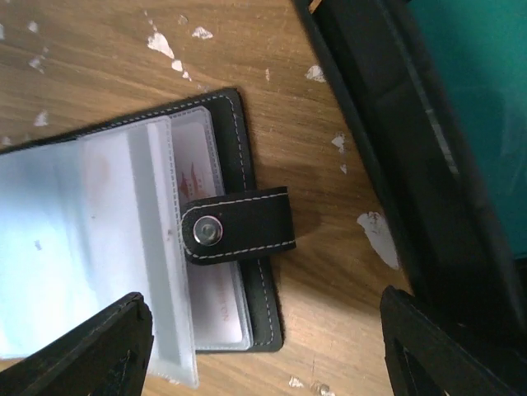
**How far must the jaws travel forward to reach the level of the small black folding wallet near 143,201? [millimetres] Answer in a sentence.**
The forward distance from the fingertips along the tool axis to the small black folding wallet near 143,201 is 37 mm.

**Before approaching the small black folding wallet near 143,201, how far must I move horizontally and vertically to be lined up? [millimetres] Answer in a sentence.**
The alignment correction needed for the small black folding wallet near 143,201 in the gripper's frame is 46 mm left and 17 mm up.

